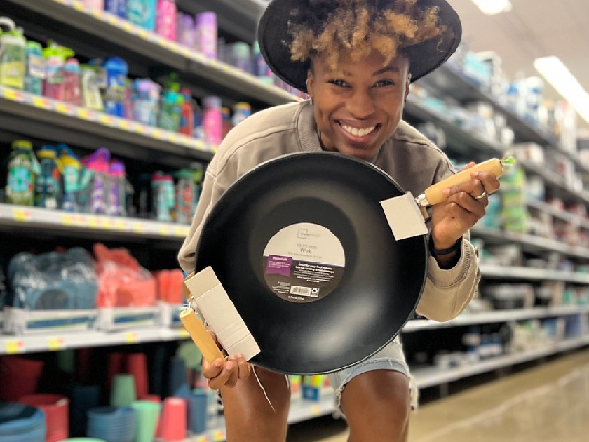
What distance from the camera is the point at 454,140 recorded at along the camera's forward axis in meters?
4.86

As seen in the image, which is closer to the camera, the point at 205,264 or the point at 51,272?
the point at 205,264

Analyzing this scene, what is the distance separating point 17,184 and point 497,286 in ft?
13.2

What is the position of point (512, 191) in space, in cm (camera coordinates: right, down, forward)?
(179, -24, 501)

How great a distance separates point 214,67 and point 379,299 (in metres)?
1.88

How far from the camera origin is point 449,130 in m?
4.51

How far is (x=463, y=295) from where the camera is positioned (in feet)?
3.67

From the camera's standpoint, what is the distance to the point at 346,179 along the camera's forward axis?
1044mm

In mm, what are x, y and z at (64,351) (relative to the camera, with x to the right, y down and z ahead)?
(-942, 534, 2570)

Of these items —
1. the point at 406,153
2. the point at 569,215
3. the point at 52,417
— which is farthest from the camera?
the point at 569,215

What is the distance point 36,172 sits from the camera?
86.3 inches

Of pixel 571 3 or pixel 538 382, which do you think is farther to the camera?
pixel 571 3

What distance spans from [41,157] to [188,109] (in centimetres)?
71

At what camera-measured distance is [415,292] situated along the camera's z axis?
1.04 metres

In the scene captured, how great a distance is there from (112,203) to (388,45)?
1.65 m

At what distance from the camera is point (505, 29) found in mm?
6395

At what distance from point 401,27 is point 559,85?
26.5ft

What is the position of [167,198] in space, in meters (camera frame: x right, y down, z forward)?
(-0.53, -0.10, 2.61)

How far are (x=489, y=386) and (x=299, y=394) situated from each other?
7.54 feet

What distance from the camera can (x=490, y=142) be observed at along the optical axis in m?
4.80

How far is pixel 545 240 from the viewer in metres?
5.88

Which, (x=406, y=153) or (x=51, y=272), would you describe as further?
(x=51, y=272)

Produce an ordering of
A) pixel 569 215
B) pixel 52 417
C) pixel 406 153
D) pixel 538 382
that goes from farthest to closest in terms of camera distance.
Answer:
pixel 569 215 → pixel 538 382 → pixel 52 417 → pixel 406 153
